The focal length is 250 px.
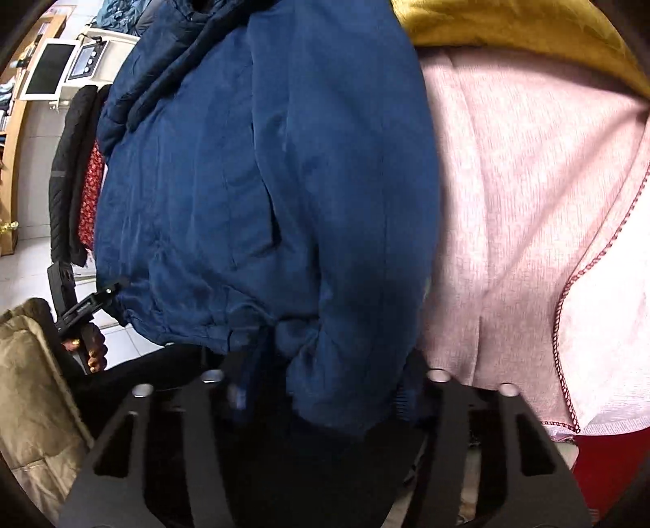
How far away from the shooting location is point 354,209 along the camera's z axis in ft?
0.255

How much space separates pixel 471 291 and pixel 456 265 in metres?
0.014

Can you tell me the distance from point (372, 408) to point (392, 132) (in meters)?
0.105

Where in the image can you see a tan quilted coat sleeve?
(32, 385)

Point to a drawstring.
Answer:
[248,365]

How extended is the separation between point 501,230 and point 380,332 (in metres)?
0.066

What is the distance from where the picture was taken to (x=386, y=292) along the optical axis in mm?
79

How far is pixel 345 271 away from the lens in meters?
0.083

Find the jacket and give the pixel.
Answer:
(264, 182)

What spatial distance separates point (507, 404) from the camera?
1.95 inches

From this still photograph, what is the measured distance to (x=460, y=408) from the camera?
5.5 centimetres

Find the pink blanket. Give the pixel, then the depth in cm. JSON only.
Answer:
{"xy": [528, 202], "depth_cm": 7.3}

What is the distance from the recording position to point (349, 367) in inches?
3.33

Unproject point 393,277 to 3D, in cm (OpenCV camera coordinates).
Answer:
(2.3, 0.5, 7.8)

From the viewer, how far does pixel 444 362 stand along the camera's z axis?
103 millimetres

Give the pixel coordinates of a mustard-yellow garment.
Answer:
(507, 24)

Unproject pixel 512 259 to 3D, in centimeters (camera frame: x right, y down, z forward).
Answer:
(8.0, -0.1, 8.2)

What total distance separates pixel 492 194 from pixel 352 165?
6.1 centimetres

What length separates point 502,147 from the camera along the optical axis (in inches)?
2.93
